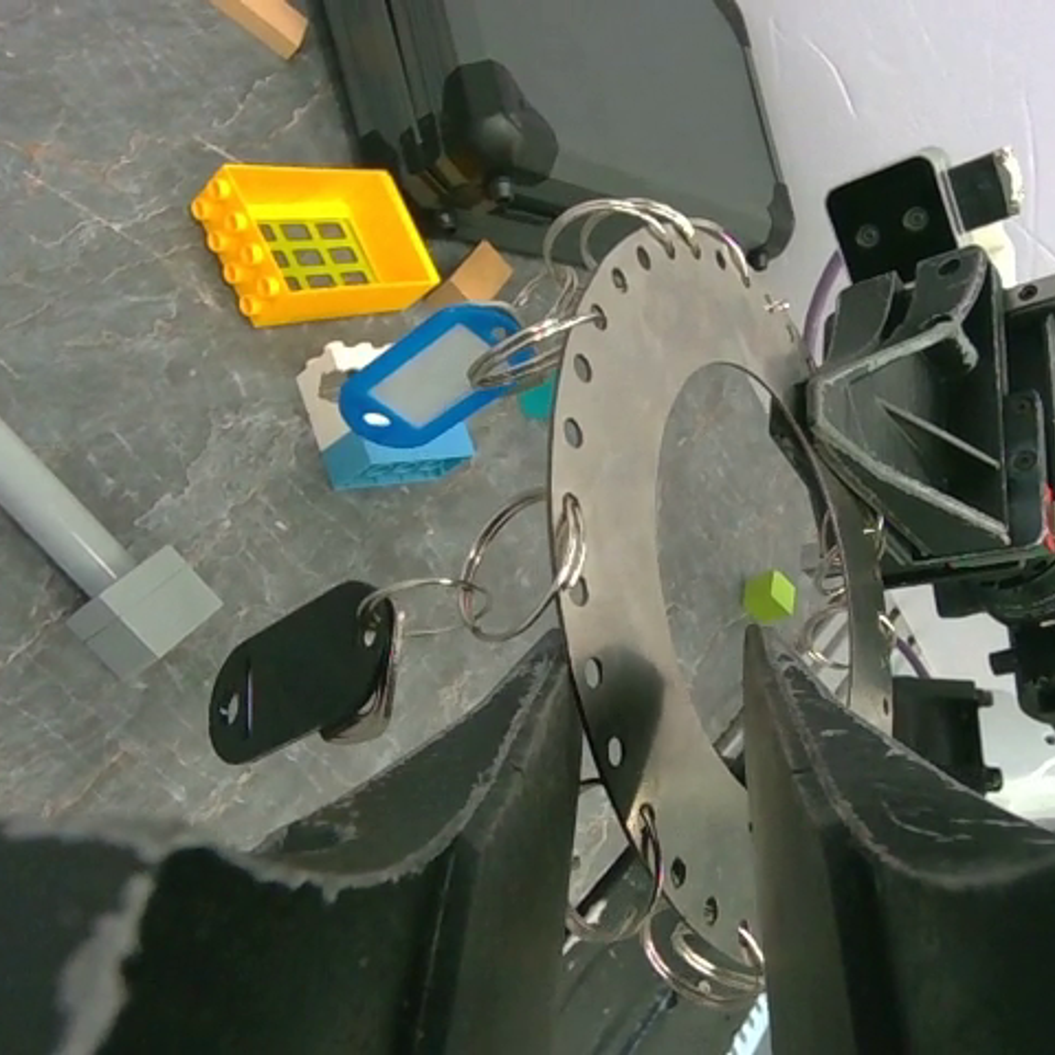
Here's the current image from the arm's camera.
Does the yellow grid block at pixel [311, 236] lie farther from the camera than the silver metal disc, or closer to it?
Farther
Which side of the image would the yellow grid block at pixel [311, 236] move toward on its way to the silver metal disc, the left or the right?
Right
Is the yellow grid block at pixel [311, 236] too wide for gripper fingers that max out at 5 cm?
Yes
